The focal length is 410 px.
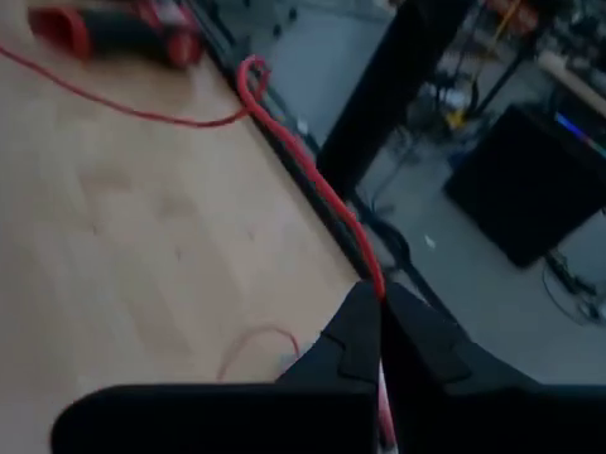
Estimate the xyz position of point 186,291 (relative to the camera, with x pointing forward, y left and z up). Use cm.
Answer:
(34.1, 9.4, -5.3)

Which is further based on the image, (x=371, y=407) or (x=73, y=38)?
(x=73, y=38)

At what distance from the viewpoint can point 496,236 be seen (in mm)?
1986

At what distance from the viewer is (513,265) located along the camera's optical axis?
6.440 ft

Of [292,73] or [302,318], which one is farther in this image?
[292,73]

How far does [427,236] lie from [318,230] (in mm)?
1516

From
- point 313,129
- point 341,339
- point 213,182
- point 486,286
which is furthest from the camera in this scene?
point 313,129

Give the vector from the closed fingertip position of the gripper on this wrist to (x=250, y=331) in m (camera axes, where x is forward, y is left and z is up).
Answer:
(0.231, 0.062, -0.066)

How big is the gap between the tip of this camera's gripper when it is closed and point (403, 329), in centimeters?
3.4

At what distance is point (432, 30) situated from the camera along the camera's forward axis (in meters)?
0.82

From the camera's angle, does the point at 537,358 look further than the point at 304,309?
Yes

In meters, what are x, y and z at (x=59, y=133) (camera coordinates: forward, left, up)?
(0.398, 0.224, 0.087)

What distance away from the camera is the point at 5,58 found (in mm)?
435

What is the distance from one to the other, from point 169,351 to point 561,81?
2240 mm

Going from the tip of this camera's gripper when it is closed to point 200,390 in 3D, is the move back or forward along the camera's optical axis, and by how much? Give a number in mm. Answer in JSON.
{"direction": "back", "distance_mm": 72}

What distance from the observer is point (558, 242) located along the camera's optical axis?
177.3 centimetres

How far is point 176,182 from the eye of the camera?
0.41m

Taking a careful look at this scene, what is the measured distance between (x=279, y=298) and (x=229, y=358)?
73 mm

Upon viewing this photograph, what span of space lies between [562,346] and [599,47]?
162.8cm

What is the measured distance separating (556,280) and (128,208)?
2.25m

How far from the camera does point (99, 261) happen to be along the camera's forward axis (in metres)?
0.33

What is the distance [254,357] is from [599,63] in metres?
2.59

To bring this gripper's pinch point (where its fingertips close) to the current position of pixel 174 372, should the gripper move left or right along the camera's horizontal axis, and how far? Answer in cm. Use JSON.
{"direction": "left", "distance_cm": 11.0}

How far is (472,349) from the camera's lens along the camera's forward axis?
0.06 m

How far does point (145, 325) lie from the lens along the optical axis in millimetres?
311

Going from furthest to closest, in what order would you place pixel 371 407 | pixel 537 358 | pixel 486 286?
pixel 486 286 > pixel 537 358 > pixel 371 407

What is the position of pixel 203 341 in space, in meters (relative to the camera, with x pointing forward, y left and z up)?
(0.320, 0.075, -0.087)
